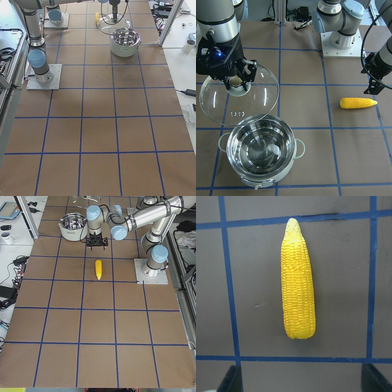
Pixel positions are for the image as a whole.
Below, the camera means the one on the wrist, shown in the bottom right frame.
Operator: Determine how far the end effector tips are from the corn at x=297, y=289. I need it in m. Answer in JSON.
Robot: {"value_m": 0.14}
